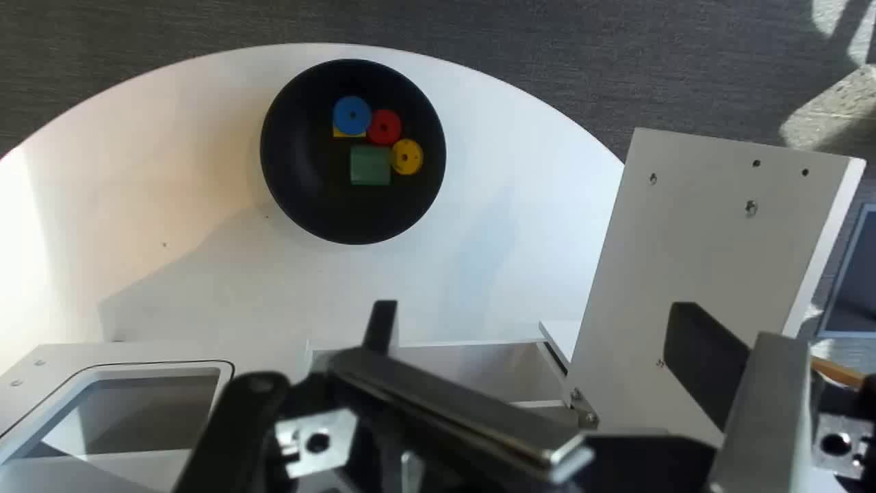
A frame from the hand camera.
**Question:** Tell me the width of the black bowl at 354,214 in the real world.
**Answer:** 167 mm

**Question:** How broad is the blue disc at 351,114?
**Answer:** 36 mm

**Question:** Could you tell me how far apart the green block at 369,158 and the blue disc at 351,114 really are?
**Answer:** 46 mm

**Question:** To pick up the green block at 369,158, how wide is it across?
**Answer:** 39 mm

